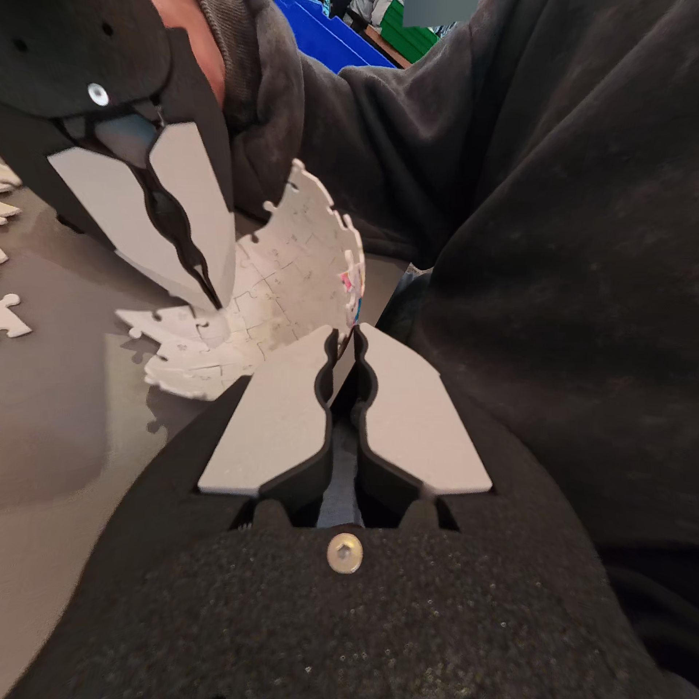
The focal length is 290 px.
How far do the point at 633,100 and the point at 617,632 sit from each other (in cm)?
24.4

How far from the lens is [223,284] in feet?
0.563

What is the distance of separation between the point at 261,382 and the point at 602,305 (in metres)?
0.199

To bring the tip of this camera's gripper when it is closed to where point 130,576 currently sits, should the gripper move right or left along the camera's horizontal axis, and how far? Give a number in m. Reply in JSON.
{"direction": "left", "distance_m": 0.036}

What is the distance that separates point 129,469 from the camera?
0.137 meters

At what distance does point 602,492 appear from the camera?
166 mm

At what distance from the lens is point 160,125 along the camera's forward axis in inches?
5.56

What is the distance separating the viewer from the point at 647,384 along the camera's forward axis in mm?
157

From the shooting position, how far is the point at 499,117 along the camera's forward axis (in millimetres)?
275

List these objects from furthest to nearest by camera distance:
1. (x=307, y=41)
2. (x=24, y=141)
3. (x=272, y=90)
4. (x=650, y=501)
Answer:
(x=307, y=41) > (x=272, y=90) > (x=650, y=501) > (x=24, y=141)

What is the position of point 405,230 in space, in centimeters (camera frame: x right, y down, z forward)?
(7.2, -15.5, 38.3)

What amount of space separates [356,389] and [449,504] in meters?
0.179

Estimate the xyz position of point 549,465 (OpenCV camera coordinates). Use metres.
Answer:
(0.125, 0.072, 0.183)

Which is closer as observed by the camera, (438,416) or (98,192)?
(438,416)

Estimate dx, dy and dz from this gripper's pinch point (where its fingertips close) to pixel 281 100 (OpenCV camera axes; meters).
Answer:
(-0.051, -0.181, 0.081)

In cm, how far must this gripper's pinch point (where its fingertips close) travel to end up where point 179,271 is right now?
9.7

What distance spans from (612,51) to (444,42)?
156mm

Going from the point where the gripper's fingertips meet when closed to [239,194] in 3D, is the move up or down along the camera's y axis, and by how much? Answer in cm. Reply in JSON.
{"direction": "up", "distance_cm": 12.8}

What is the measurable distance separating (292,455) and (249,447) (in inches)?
0.43

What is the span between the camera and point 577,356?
18.6cm

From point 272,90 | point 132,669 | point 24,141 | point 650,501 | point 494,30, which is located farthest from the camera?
point 494,30

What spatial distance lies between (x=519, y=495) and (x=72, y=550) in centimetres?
16.1

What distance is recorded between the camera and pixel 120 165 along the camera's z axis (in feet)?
0.437

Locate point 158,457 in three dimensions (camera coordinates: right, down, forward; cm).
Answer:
(-4.5, 2.5, 6.9)

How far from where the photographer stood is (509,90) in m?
0.264

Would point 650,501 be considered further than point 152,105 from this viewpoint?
Yes

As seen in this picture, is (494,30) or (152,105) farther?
(494,30)
